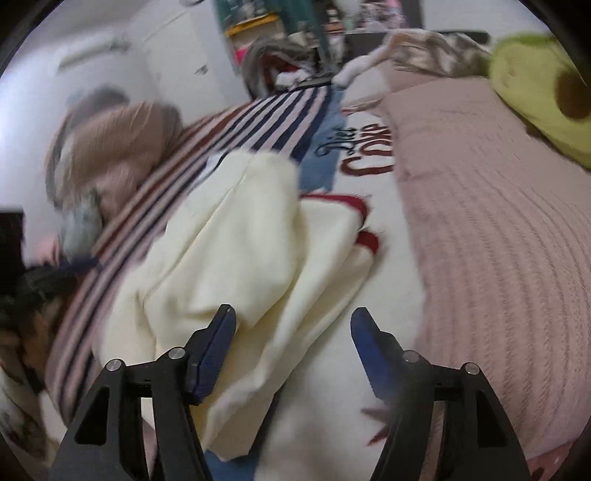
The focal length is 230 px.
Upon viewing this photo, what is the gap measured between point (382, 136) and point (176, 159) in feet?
2.10

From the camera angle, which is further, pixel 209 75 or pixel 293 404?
pixel 209 75

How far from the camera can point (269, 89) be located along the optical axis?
1513mm

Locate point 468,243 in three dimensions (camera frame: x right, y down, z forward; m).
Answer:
(0.122, -0.005, 0.121)

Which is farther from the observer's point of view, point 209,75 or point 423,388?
point 209,75

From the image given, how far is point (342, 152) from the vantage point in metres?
0.37

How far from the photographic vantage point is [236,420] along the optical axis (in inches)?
4.34

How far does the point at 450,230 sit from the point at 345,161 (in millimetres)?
238

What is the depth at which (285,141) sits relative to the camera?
1.564ft

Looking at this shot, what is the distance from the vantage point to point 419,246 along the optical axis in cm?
17.5

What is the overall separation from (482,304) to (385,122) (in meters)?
0.45

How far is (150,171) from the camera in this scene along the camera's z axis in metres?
0.64

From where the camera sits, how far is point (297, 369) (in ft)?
0.52

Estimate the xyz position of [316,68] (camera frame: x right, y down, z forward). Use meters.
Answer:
(0.220, -1.520, 1.435)

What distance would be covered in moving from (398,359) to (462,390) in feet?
0.09

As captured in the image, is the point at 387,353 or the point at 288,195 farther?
the point at 288,195

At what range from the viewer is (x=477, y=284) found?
98mm

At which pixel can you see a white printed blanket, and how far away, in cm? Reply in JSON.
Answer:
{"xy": [369, 259], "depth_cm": 18.4}
